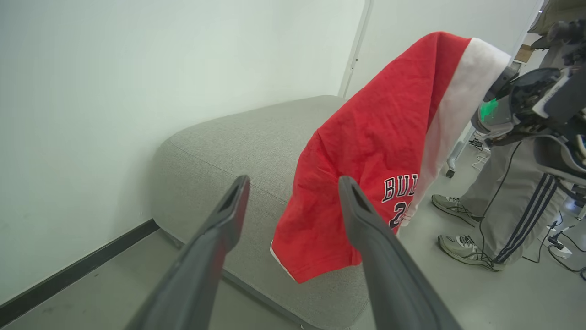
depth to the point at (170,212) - 0.499 meters
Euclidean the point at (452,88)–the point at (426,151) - 0.067 meters
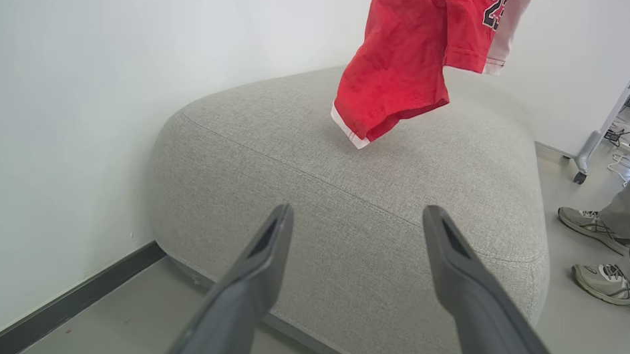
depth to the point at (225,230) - 0.440 meters
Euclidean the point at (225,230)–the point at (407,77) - 0.298 meters
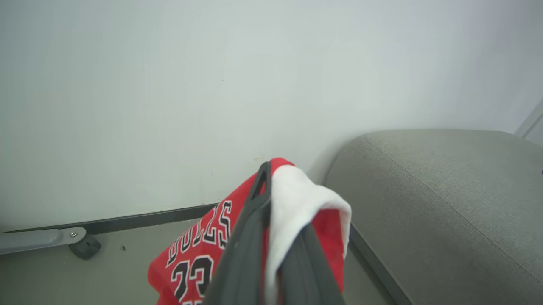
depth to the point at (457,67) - 0.649 meters
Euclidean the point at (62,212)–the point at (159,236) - 0.232 meters
